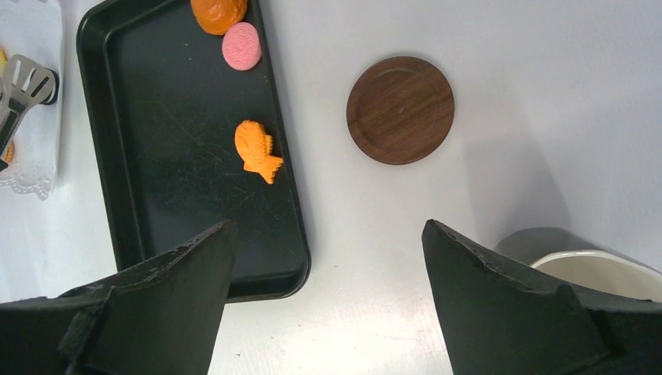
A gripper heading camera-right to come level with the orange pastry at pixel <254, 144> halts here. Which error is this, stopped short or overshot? Overshot.
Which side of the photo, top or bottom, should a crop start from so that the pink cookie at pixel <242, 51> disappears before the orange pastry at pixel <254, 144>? Top.
